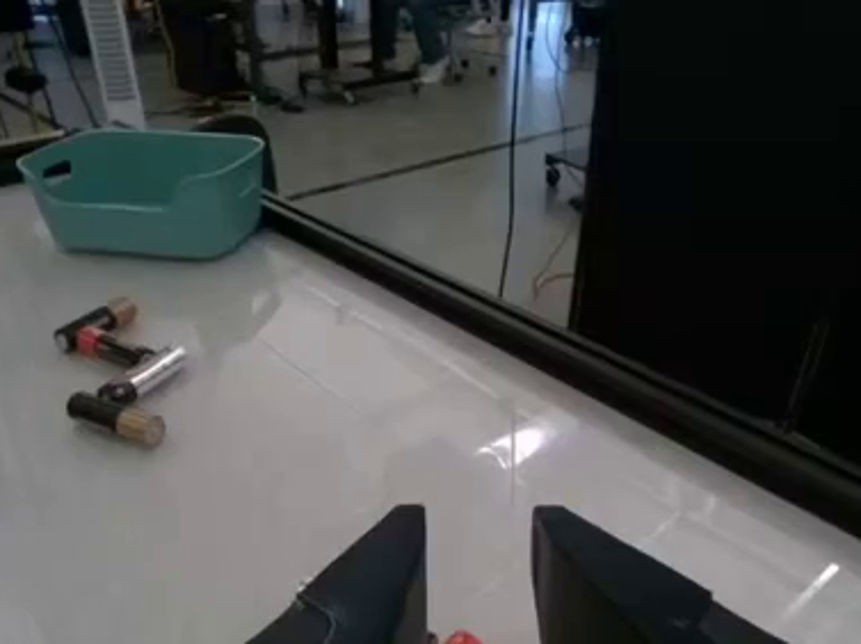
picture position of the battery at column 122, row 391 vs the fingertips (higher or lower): higher
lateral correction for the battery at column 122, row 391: left
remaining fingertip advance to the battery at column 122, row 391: 236 millimeters
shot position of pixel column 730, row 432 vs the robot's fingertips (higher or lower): higher
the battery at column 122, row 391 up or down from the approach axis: down
